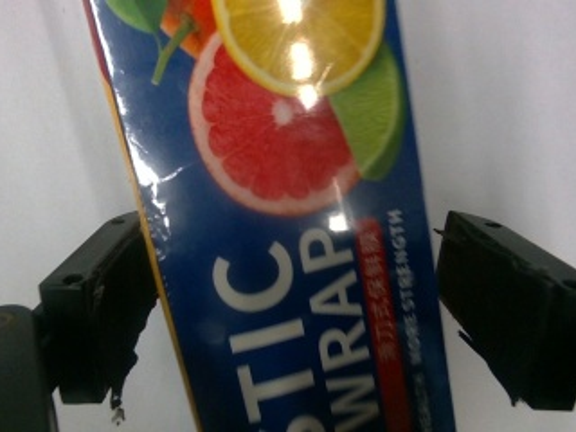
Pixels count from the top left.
**Question:** how far between the box at pixel <283, 180> and the surface at <566, 227>
Measure in mm. Leave out the unit.
**Answer:** 128

